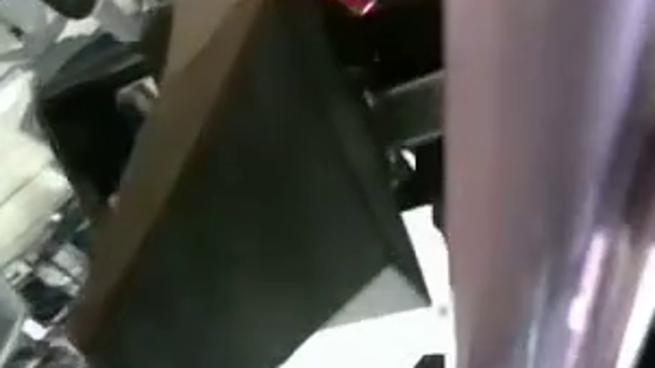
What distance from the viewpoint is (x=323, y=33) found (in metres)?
0.106

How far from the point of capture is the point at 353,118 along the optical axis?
0.107 metres

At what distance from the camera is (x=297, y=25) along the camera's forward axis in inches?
3.90

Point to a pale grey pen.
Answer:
[540, 240]

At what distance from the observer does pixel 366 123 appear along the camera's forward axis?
0.115 meters

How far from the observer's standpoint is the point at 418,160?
133 millimetres

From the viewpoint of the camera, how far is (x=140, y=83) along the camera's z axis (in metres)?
0.156
